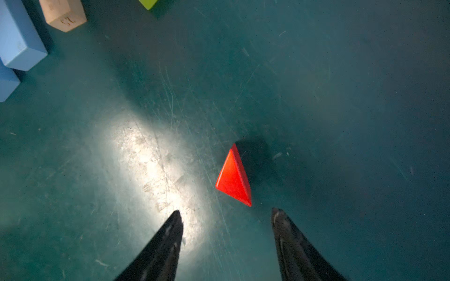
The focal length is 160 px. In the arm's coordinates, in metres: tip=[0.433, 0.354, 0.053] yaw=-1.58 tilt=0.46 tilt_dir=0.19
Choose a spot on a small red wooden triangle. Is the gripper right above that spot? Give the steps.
Small red wooden triangle: at (233, 179)
Going straight down, the gripper lands at: (234, 201)
Gap right in the picture ≈ 0.000 m
Gap up in the picture ≈ 0.025 m
Picture right, in the arm's axes = (cos(yaw), sin(yaw)) = (cos(-1.58), sin(-1.58)) = (-0.009, -1.000)
Picture up, in the arm's axes = (-sin(yaw), cos(yaw)) = (1.000, -0.009)
Move = gap right * picture right + gap up * picture up = 0.000 * (-0.009, -1.000) + 0.025 * (1.000, -0.009) = (0.025, 0.000) m
New position = tip + move = (0.433, 0.354) + (0.025, 0.000) = (0.458, 0.354) m
Length of the move = sqrt(0.025^2 + 0.000^2) = 0.025 m
Lined up (within 0.02 m)? 0.025 >= 0.02, so no
